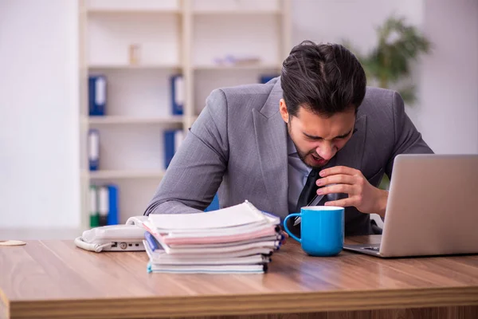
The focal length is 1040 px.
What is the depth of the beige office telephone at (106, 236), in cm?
346.4
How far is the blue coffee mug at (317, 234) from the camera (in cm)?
334.6
